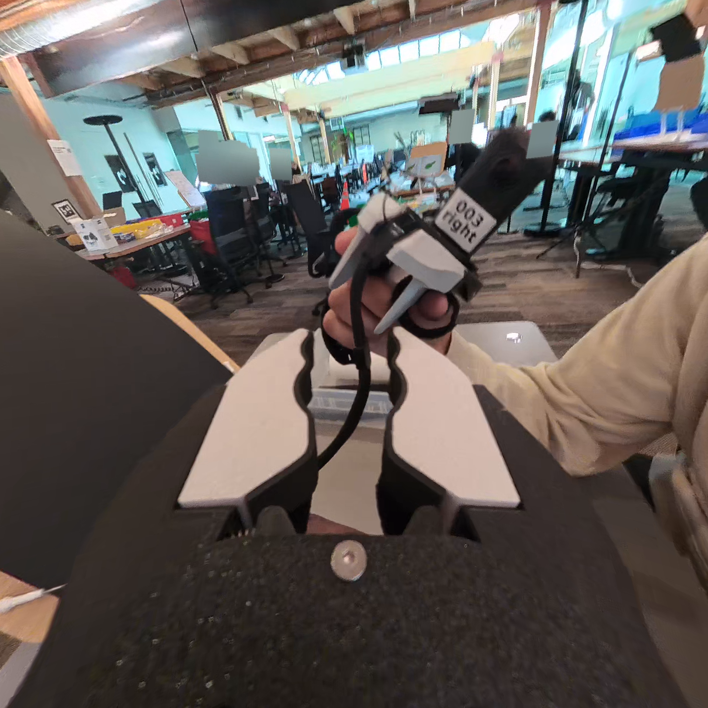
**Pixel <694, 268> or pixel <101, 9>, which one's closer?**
pixel <694, 268>

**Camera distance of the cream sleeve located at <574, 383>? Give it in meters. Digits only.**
0.372

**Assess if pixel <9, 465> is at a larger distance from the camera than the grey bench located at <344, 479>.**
no

